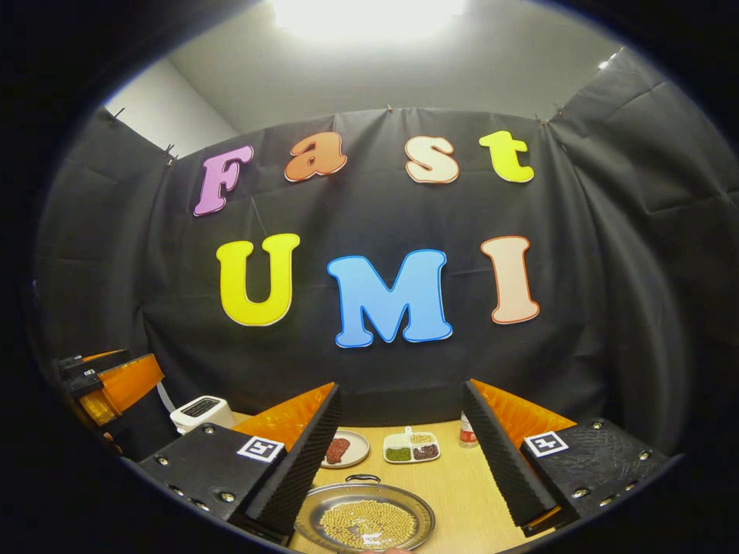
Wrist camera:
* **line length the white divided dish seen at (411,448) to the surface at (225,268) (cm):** 86.2
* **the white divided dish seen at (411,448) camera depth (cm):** 51.9
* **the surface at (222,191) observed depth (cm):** 80.1
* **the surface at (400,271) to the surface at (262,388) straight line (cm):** 63.2
